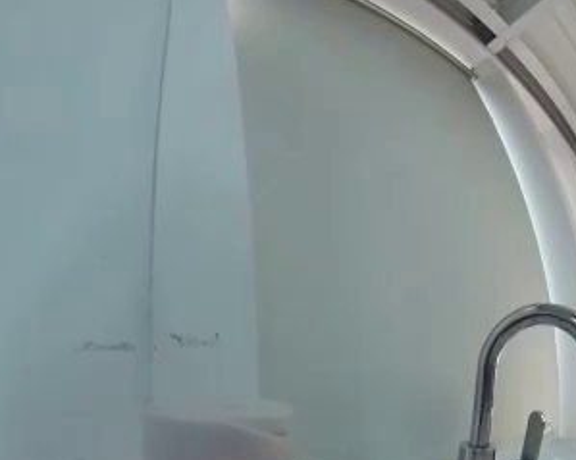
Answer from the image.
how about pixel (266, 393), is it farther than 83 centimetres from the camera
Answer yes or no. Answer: No.
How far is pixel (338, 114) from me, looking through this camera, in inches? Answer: I'd estimate 29.6 inches.
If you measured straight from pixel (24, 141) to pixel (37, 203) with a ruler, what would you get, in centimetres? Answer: I get 7.9 centimetres.
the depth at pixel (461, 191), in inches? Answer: That's 37.2 inches.
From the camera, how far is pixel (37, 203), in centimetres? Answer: Estimated at 20.5 centimetres.
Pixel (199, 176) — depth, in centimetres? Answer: Around 28.6 centimetres.
